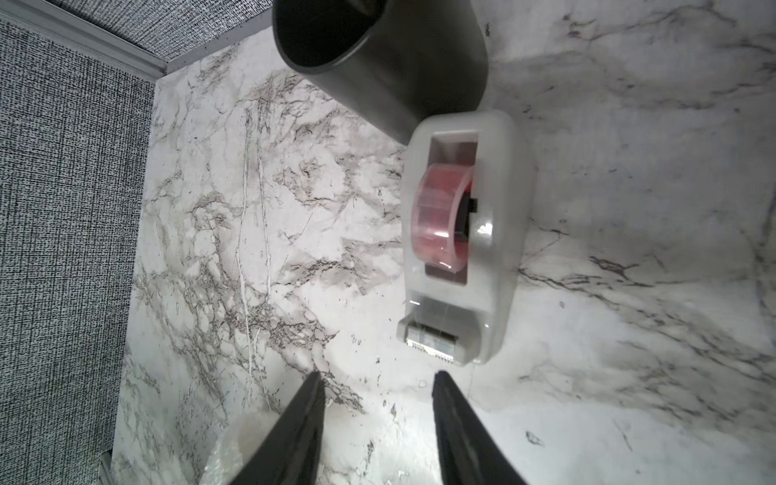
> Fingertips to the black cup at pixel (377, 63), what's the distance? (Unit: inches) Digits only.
4.6
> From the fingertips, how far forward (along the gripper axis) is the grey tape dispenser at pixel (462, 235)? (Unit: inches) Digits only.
1.9
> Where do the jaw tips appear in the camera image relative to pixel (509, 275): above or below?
below
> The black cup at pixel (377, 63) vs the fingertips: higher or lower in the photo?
higher
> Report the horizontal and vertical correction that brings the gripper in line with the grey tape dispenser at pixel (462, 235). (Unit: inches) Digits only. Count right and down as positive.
(1.4, -1.3)
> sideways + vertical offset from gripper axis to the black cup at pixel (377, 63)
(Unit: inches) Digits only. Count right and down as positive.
(-0.1, -3.8)
